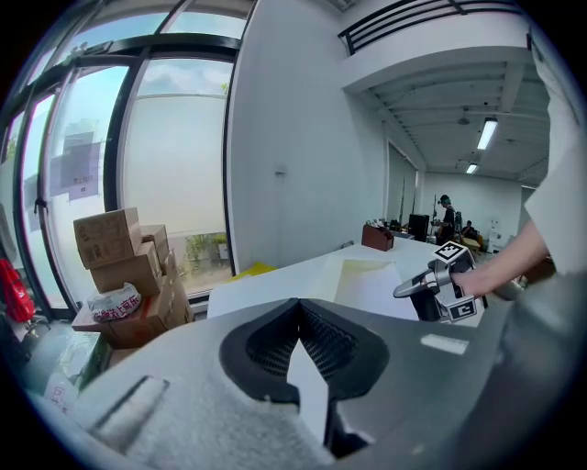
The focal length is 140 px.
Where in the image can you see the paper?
(375, 292)

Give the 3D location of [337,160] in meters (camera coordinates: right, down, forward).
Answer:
(0.443, -0.749, 1.315)

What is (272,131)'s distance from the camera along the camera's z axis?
899mm

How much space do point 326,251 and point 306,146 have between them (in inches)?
41.69

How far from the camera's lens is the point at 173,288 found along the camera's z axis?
0.62 meters

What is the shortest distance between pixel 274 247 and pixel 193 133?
118.0 centimetres

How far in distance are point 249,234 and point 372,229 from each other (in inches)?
31.52

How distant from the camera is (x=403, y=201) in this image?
3090 millimetres

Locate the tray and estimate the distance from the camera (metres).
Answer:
[368,269], 0.414 metres

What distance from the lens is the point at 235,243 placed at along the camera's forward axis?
0.93 m

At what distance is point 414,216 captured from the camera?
251.8 cm

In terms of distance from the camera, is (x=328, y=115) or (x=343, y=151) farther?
(x=343, y=151)

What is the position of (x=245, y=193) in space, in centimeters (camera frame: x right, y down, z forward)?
(-34.1, -26.5, 89.5)

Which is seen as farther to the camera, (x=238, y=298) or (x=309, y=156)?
(x=309, y=156)

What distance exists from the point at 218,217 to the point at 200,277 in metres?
0.63

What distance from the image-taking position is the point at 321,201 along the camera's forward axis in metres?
1.29

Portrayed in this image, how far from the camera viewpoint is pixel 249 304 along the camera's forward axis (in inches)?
12.71

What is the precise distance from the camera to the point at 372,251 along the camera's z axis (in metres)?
0.66

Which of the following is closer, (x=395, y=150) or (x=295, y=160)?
(x=295, y=160)
